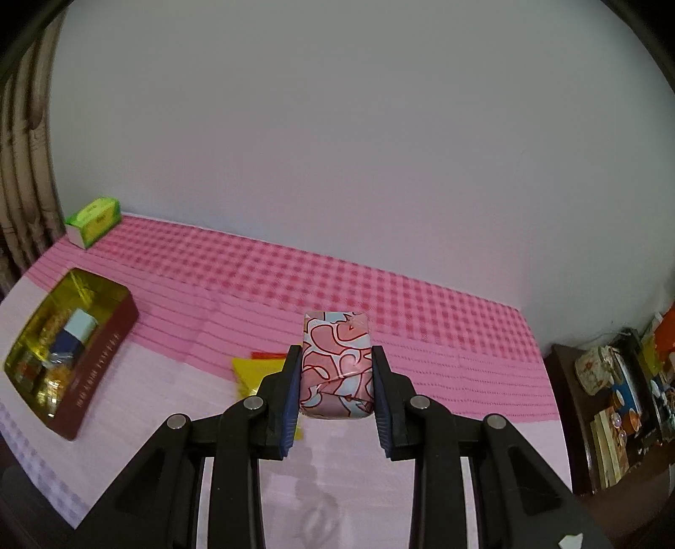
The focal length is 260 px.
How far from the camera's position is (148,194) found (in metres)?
0.462

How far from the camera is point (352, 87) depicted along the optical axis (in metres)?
0.318

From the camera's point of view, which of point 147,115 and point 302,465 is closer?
point 302,465

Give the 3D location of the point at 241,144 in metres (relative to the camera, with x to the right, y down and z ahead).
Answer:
(-0.170, -0.252, 0.391)

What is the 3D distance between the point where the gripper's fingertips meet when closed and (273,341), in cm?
23.8

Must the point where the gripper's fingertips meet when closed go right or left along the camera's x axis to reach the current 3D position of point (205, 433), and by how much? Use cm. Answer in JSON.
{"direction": "left", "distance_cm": 4.1}

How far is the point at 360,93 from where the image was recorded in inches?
12.75

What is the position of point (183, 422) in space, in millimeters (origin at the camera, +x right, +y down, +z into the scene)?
(-46, 41, 60)

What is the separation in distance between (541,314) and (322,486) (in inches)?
26.00

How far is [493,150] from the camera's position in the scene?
342 millimetres

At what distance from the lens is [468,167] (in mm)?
372

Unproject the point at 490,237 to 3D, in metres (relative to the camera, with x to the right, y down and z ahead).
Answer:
(0.302, -0.097, 0.443)

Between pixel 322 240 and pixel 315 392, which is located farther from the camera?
pixel 322 240

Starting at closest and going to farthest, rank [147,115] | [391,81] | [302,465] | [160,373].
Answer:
[302,465], [160,373], [391,81], [147,115]

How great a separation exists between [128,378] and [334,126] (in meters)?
0.478

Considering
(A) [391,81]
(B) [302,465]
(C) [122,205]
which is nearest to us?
(B) [302,465]

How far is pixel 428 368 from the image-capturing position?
361 millimetres

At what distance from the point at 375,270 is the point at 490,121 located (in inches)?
14.34

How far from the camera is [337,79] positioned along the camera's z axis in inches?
12.20

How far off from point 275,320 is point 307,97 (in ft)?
1.171

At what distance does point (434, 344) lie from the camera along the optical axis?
0.399 metres

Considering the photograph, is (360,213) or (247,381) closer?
(247,381)

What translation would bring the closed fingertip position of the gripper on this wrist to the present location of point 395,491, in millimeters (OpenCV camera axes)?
(64, 193, 89)

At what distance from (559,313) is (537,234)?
0.289 meters

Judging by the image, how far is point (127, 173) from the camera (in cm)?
42.7

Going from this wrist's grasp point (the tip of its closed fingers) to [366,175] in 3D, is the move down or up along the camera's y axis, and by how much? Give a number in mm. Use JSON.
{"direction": "up", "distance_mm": 225}

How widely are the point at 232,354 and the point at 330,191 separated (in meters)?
0.311
